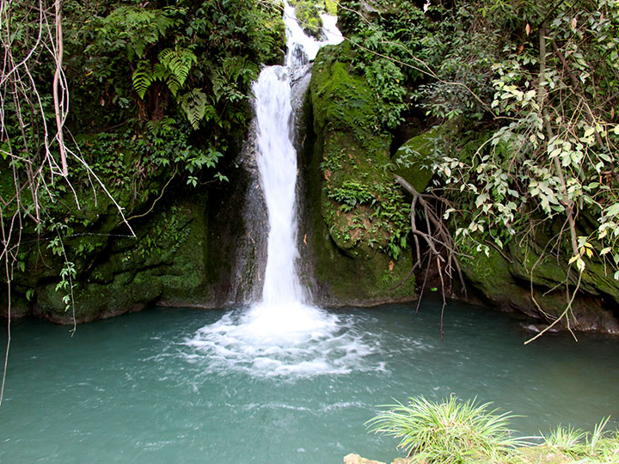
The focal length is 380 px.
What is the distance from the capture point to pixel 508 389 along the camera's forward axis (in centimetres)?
460

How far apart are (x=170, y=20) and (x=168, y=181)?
254 cm

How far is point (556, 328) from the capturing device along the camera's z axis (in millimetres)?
6240

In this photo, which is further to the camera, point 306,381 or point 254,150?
point 254,150

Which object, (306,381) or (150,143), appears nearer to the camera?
(306,381)

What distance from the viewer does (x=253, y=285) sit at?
769 cm

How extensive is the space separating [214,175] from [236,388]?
13.0ft

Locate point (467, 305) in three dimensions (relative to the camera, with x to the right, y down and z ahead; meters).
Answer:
(2.99, 1.40, 7.36)

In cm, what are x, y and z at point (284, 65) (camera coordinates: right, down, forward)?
(-68, -442, 1020)

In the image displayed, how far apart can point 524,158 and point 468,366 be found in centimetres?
313

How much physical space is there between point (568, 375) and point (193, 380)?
474 cm

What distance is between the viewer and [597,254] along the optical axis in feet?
18.7

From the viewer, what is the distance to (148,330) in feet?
20.3

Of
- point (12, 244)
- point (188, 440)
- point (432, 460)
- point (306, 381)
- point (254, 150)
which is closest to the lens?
point (432, 460)

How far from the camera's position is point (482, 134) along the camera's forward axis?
6832mm

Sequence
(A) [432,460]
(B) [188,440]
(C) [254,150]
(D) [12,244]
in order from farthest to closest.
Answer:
(C) [254,150] > (D) [12,244] > (B) [188,440] > (A) [432,460]

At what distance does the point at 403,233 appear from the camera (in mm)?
7454

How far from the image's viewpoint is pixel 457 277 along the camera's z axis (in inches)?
307

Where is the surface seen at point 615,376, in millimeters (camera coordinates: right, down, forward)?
(3813, 1805, 4864)

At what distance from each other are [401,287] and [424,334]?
1.50 metres

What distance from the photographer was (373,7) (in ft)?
28.0

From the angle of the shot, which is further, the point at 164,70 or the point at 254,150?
the point at 254,150

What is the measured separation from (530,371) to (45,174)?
24.4 ft
